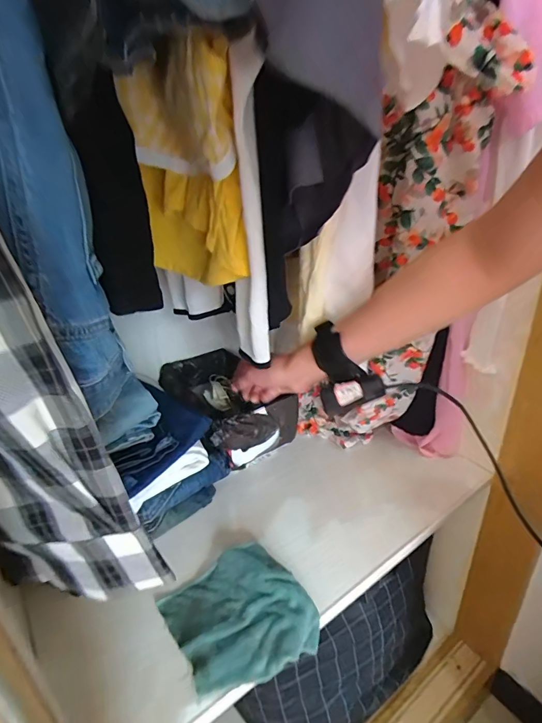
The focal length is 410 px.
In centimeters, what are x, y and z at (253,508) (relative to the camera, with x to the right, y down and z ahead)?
(-2.8, 23.0, 63.7)

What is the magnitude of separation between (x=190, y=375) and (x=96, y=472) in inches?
24.15

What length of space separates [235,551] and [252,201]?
42.8 cm

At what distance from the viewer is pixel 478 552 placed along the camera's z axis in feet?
2.339

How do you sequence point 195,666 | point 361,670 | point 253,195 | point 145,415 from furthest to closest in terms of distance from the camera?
point 361,670 > point 145,415 > point 195,666 > point 253,195

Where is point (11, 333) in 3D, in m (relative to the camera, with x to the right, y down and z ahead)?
(-0.113, -0.012, 0.178)

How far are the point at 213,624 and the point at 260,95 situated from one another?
1.746ft

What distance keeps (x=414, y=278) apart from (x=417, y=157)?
0.622 ft

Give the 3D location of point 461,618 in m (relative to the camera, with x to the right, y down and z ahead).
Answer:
(0.382, 0.516, 0.820)

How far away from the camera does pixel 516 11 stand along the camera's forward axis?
41.6cm

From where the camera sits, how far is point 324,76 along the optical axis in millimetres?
253

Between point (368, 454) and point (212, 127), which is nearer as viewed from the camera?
point (212, 127)

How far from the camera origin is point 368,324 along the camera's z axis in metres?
0.415

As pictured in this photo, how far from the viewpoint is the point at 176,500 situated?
1.904 ft

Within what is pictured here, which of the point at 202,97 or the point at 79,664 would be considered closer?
the point at 202,97

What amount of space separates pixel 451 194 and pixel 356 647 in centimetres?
66.9

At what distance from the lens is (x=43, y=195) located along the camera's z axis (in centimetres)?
24.0

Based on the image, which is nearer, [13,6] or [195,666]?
[13,6]

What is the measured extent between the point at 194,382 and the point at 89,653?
47.5cm

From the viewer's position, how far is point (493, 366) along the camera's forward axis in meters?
0.597

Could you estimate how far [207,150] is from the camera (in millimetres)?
329

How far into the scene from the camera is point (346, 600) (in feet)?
1.658

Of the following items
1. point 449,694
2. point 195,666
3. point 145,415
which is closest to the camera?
point 195,666
